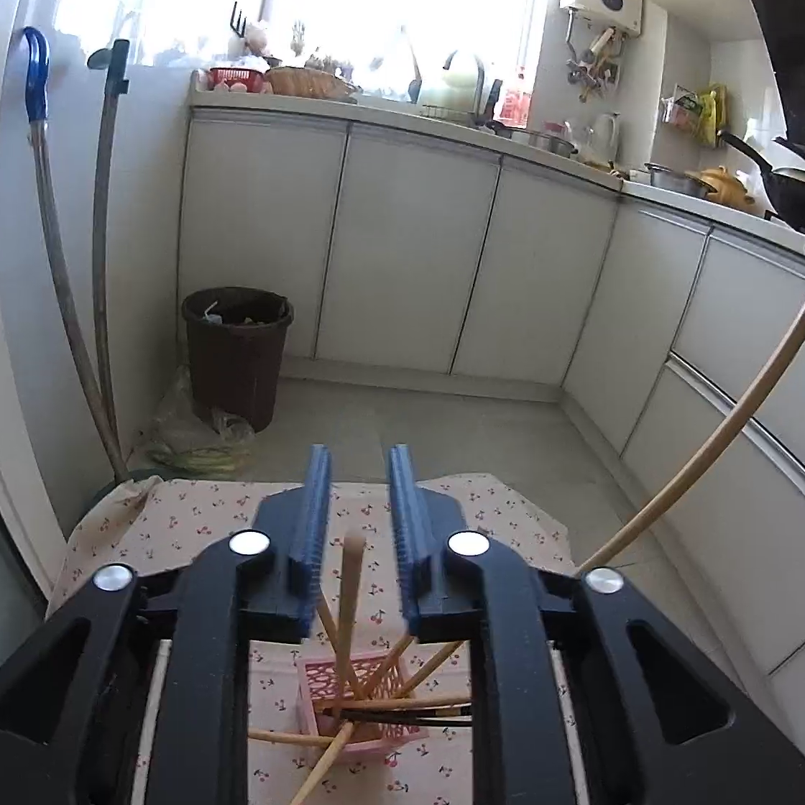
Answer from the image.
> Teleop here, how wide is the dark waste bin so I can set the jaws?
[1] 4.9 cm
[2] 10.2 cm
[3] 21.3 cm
3
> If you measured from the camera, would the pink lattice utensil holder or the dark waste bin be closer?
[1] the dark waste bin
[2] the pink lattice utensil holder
2
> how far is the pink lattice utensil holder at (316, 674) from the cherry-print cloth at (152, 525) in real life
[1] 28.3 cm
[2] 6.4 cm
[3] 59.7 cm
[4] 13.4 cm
1
